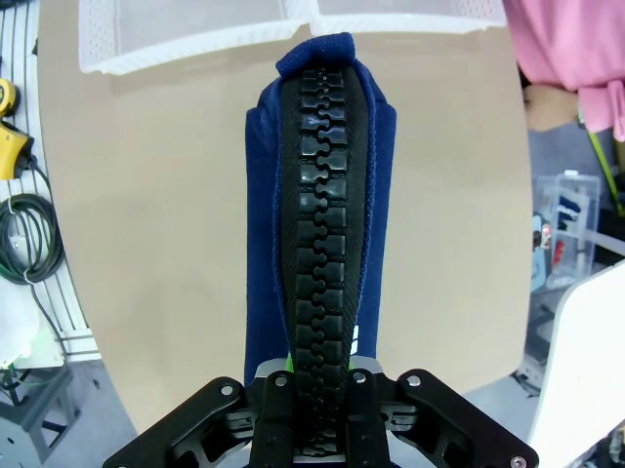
Question: Determine the distance from the surface at (14, 340) to the surface at (80, 381).
Options: 153.1 cm | 76.7 cm | 108.4 cm | 216.2 cm
Answer: 108.4 cm

Question: Find the depth of the surface at (151, 122).
Options: 72.4 cm | 15.3 cm | 33.3 cm
Answer: 33.3 cm

Question: What's the depth of the surface at (80, 381) in this frame?
Options: 123.1 cm | 192.3 cm | 469.3 cm | 300.4 cm
Answer: 123.1 cm

